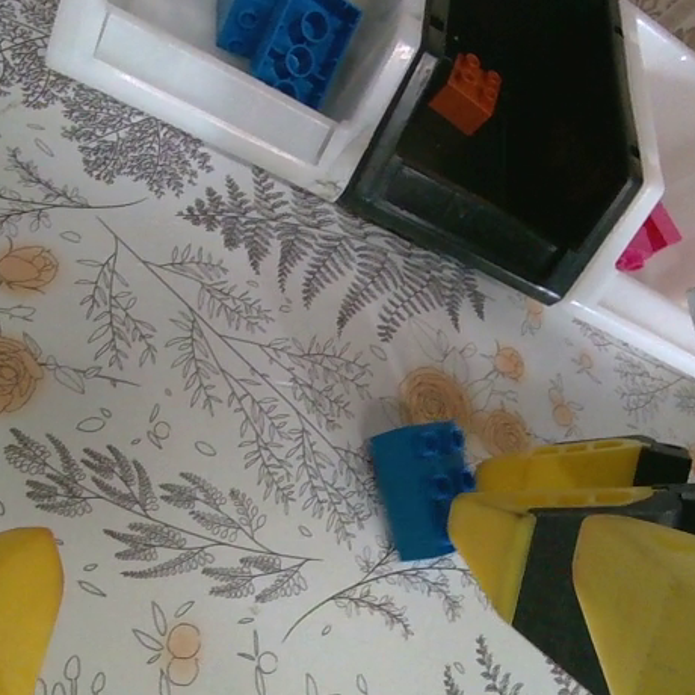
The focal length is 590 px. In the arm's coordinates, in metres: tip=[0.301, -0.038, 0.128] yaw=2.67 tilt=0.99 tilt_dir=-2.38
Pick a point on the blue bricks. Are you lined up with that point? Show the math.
Blue bricks: at (289, 33)
Spot straight below the gripper: (152, 589)
Offset right in the picture ≈ 0.025 m
Offset up in the picture ≈ 0.225 m
Picture right, in the arm's axes = (cos(yaw), sin(yaw)) = (cos(2.67), sin(2.67)) = (-0.891, 0.454)
Picture up, in the arm's axes = (-sin(yaw), cos(yaw)) = (-0.454, -0.891)
Move = offset right × picture right + offset up × picture up = 0.025 × (-0.891, 0.454) + 0.225 × (-0.454, -0.891) = (-0.124, -0.189) m
New position = tip + move = (0.301, -0.038) + (-0.124, -0.189) = (0.177, -0.227) m
Length of the move = √((-0.124)² + (-0.189)²) = 0.226 m
Lined up (within 0.02 m)? 0.226 ≥ 0.02, so no
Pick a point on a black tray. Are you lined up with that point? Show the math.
Black tray: at (482, 222)
Spot straight below the gripper: (152, 589)
Offset right in the picture ≈ 0.119 m
Offset up in the picture ≈ 0.149 m
Picture right, in the arm's axes = (cos(yaw), sin(yaw)) = (cos(2.67), sin(2.67)) = (-0.891, 0.454)
Picture up, in the arm's axes = (-sin(yaw), cos(yaw)) = (-0.454, -0.891)
Move = offset right × picture right + offset up × picture up = 0.119 × (-0.891, 0.454) + 0.149 × (-0.454, -0.891) = (-0.174, -0.079) m
New position = tip + move = (0.301, -0.038) + (-0.174, -0.079) = (0.127, -0.117) m
Length of the move = √((-0.174)² + (-0.079)²) = 0.191 m
Lined up (within 0.02 m)? 0.191 ≥ 0.02, so no
